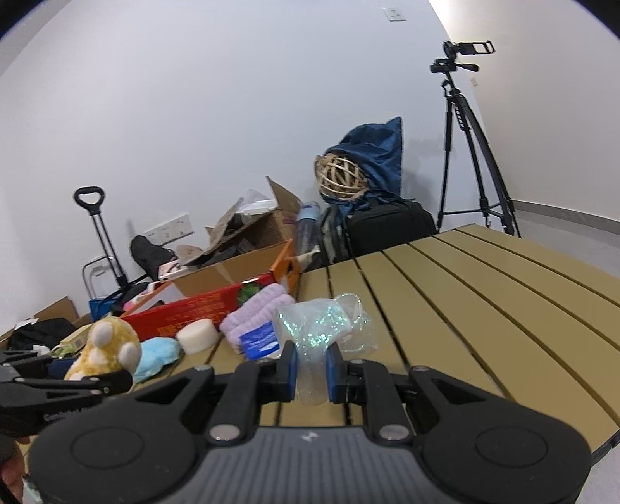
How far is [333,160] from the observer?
967 mm

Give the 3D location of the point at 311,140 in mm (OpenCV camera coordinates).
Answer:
(-2, -569, 1083)

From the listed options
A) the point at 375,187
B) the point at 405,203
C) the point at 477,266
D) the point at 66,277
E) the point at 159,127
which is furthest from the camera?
the point at 66,277

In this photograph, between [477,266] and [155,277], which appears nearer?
[477,266]

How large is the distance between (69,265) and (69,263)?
0.64 inches

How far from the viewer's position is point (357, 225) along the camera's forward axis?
78.2cm

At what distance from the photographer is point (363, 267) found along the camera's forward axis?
0.531 metres

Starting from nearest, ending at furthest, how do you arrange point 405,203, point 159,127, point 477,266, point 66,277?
point 477,266 → point 405,203 → point 159,127 → point 66,277

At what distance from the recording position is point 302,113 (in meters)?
1.047

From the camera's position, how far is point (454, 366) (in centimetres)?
21.4

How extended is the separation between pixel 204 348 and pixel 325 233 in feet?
1.210

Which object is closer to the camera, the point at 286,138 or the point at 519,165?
the point at 286,138

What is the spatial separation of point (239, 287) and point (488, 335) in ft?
1.105

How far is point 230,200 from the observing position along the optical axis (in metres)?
1.158

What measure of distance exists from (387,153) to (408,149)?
11.06 inches

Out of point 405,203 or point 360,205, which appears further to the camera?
point 360,205

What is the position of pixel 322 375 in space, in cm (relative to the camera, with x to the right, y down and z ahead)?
(0.5, 4.3, 12.5)

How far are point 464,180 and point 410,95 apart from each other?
44.5 cm

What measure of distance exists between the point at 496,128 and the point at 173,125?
8.431ft

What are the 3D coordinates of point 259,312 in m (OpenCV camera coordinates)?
(-0.069, 0.043, 0.372)

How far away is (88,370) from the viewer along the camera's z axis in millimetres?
175

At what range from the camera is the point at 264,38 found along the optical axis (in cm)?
92.7

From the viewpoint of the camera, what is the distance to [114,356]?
0.196 meters
